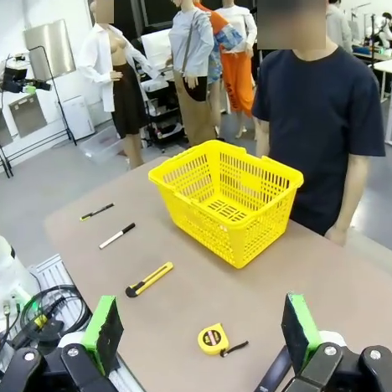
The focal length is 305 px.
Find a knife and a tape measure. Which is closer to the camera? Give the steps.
Knife: at (149, 279), depth ~ 76.1 cm
Tape measure: at (213, 338), depth ~ 59.4 cm
Comparison: 59.4 < 76.1
Closer: tape measure
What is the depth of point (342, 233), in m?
0.959
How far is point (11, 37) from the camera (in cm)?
310.8
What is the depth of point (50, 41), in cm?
346.7
